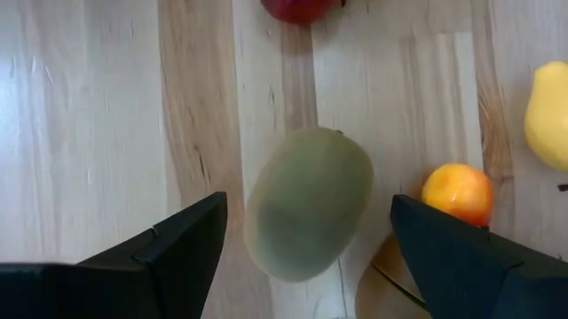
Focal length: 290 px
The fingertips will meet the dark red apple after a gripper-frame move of one centimetre left, seven centimetres up and six centimetres forward.
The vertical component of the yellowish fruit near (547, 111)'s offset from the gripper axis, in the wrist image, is three centimetres up.
